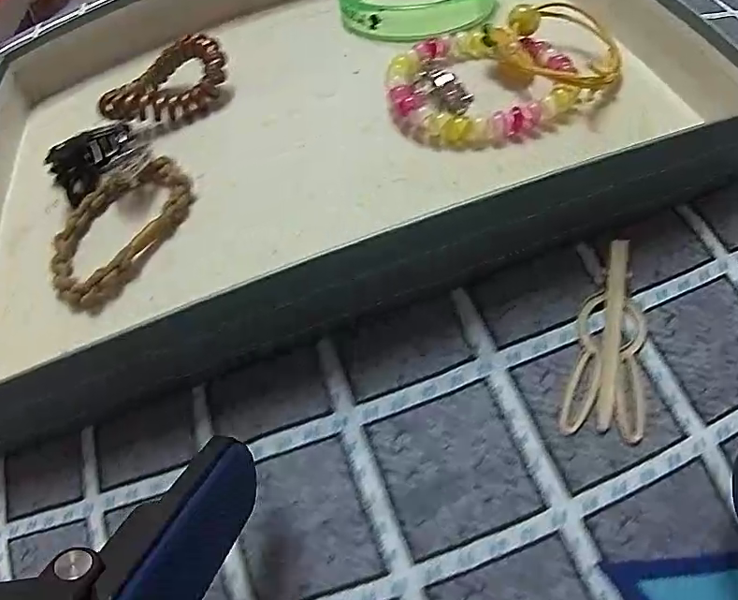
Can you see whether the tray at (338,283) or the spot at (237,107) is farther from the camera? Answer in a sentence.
I think the spot at (237,107).
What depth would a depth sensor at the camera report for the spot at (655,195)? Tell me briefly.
15.1 centimeters from the camera.
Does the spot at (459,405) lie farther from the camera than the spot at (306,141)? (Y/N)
N
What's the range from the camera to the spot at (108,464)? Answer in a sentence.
I'd estimate 14.7 centimeters.
